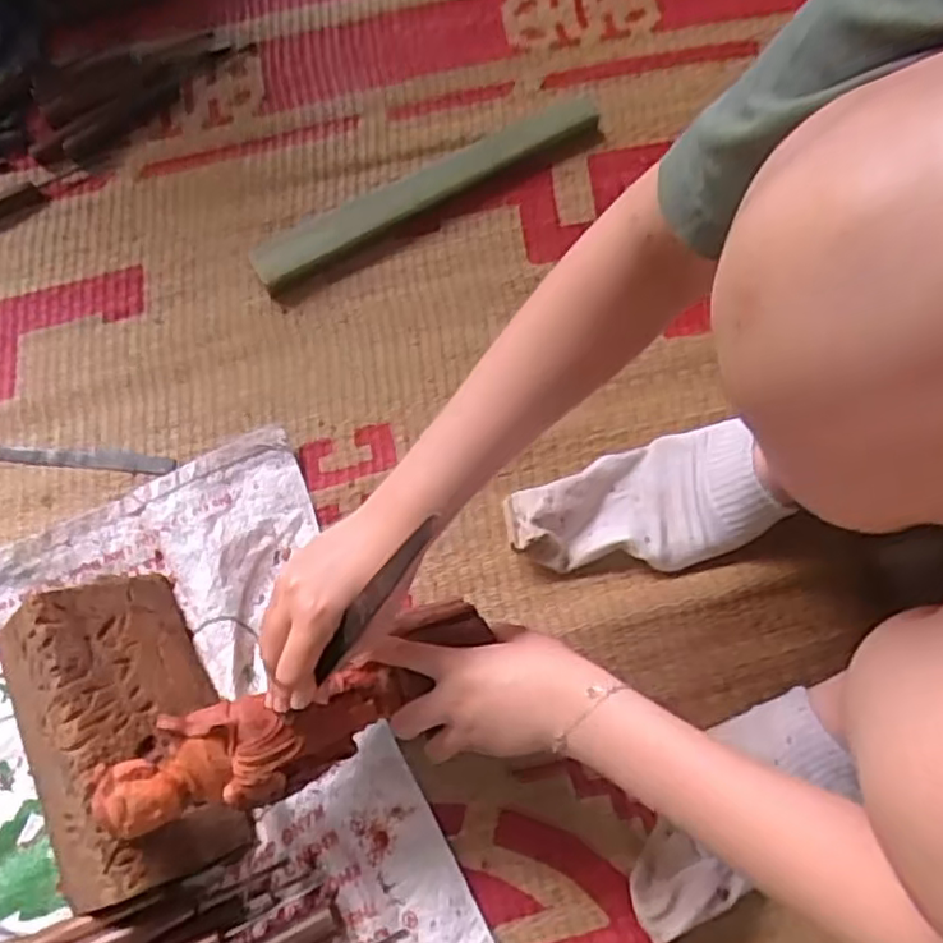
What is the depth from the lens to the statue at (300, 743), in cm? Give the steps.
Edges: (93, 813), (496, 640)
Physical span across the view ≈ 27.7 cm
Span in pixels = √((496 − 93)² + (813 − 640)²) = 439 px
Focal length ≈ 830 px
Depth = focal length × physical span / span in pixels = 830 × 27.7 / 439 = 52.4 cm
